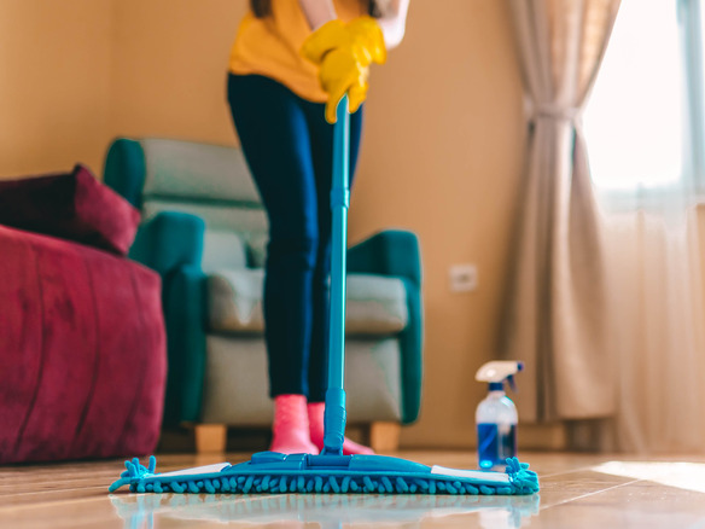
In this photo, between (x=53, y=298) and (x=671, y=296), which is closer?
(x=53, y=298)

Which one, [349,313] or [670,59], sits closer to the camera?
[349,313]

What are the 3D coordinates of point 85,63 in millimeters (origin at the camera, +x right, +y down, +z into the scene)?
(-1127, -848, 3561)

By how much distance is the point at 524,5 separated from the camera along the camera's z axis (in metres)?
3.01

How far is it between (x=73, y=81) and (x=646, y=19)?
7.25 feet

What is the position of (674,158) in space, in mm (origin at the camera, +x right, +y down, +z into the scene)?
(1024, -337, 2771)

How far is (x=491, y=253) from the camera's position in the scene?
3037 mm

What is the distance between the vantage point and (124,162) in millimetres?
3052

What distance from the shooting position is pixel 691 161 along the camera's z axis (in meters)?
2.75

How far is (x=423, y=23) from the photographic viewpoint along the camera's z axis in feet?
10.7

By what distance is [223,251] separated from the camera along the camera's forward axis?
3.01m

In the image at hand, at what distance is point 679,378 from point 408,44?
1.57m

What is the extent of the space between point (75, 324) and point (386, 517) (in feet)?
3.41

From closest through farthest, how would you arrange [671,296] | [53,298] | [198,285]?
[53,298] → [198,285] → [671,296]

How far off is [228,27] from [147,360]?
222 cm

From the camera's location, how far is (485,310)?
3.01 meters

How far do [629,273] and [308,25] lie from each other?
1.67m

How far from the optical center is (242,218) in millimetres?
3173

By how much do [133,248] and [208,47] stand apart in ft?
4.43

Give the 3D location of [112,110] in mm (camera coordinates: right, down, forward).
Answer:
(-1048, -674, 3699)

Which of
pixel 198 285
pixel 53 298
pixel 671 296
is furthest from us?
pixel 671 296

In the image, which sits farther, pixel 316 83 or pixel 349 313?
pixel 349 313

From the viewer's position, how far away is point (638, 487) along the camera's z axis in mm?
1090
